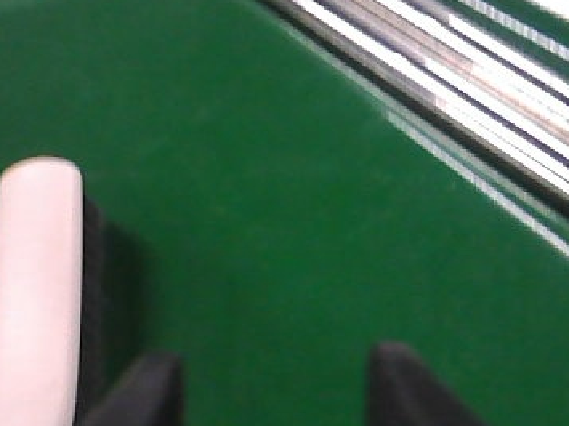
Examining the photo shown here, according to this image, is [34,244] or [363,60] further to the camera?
[363,60]

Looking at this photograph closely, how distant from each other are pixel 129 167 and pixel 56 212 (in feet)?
0.303

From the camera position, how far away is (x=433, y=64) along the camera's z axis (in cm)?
47.9

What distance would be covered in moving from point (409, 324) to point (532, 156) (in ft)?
0.421

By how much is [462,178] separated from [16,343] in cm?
24.3

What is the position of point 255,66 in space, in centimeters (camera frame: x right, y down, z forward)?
(-1.7, -8.9, 47.9)

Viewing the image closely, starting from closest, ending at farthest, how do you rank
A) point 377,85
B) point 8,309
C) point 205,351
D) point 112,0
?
1. point 8,309
2. point 205,351
3. point 377,85
4. point 112,0

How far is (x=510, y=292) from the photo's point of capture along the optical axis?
1.273 feet

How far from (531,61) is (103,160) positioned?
26.0 cm

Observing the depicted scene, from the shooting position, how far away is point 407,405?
3.87 inches

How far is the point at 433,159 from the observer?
0.436 m

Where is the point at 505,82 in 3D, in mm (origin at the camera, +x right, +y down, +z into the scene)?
(130, -77, 470)

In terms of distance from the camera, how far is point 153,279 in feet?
1.289

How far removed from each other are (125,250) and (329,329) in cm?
11.2

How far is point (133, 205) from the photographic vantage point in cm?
41.9

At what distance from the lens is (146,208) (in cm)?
41.8

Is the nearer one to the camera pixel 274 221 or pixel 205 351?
pixel 205 351

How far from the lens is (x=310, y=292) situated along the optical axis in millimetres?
388

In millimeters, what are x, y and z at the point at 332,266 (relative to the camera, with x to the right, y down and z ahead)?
(24, 27, 397)

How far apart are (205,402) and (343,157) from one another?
0.157 m

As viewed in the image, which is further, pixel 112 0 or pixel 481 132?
pixel 112 0

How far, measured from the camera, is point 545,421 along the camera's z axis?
0.351 metres

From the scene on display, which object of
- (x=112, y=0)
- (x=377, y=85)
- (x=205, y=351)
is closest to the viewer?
(x=205, y=351)
